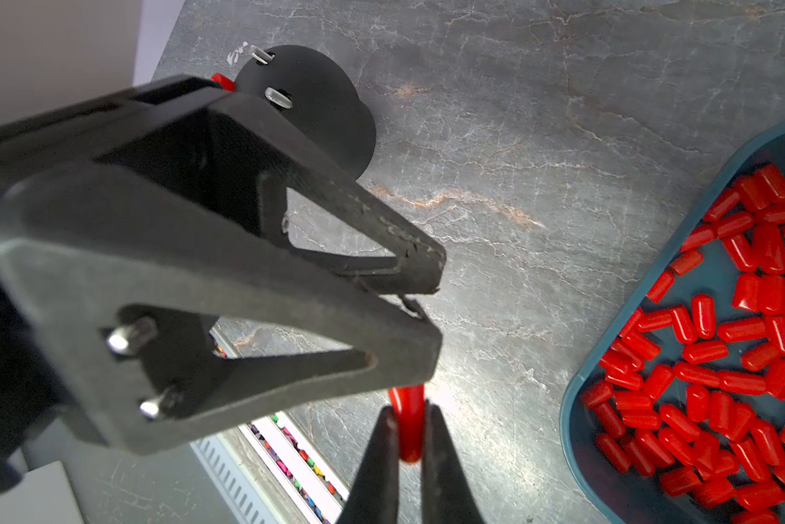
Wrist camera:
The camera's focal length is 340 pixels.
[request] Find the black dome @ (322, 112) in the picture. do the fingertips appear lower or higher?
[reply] lower
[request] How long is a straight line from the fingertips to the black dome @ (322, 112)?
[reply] 9.3 in
